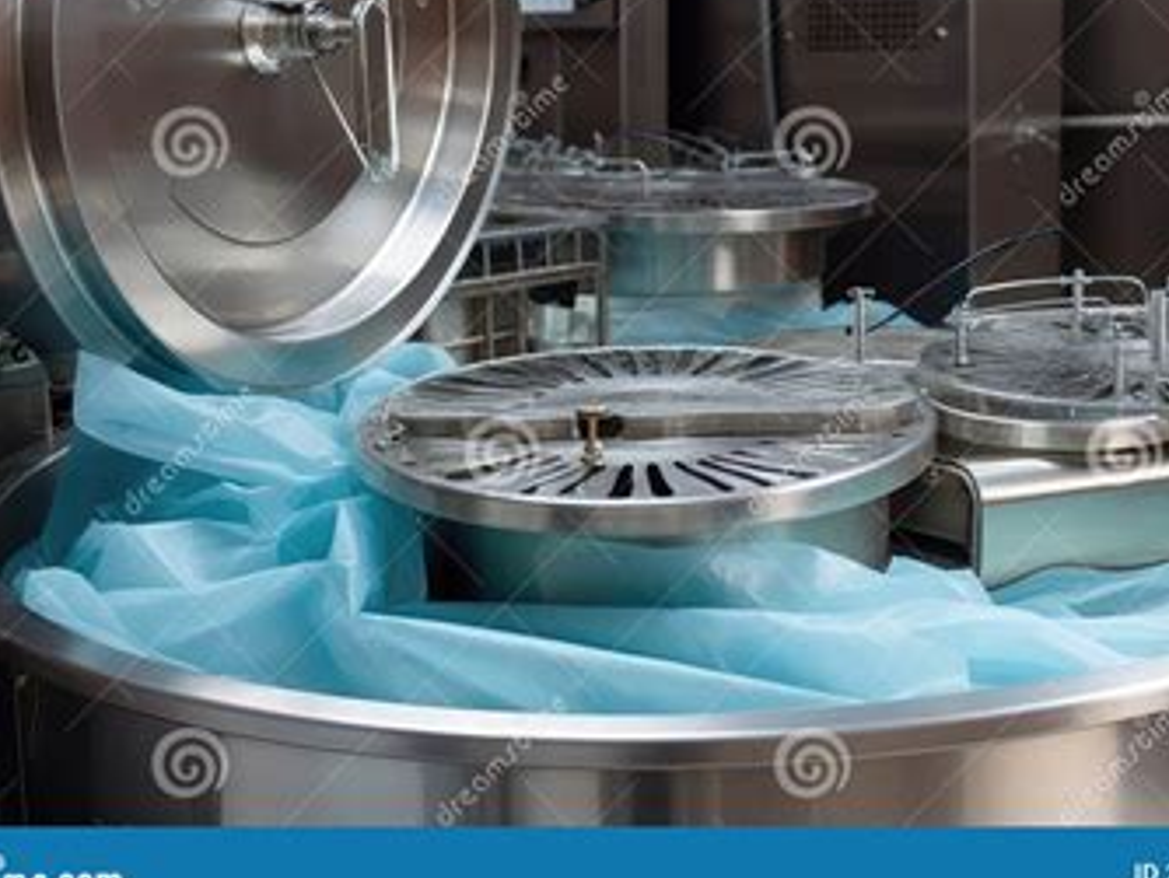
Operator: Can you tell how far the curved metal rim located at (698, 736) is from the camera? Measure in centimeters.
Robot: Estimated at 149.1 cm.
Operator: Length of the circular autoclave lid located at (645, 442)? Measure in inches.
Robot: 16.6 in.
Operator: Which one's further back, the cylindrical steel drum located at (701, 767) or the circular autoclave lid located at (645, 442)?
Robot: The circular autoclave lid lies farther out.
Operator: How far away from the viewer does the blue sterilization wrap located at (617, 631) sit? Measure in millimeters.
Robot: Close to 1674 mm.
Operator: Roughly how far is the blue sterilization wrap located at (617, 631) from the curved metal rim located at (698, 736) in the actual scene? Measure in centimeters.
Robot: 19.4 cm
